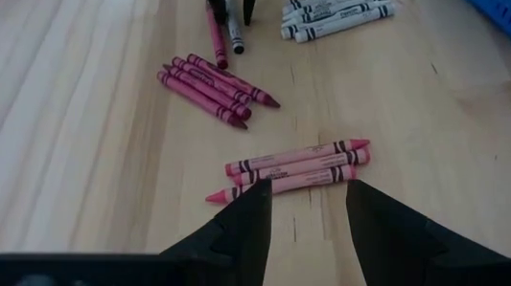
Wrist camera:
Suppose the magenta crayon at (238, 82) stays put and the gripper edges right from the camera's view. Does the gap between them shrink? Format: JSON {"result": "no"}
Counting pixel rows from the top of the image, which of the magenta crayon at (238, 82) or the pink crayon at (253, 164) has the higher row index? Format: JSON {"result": "the pink crayon"}
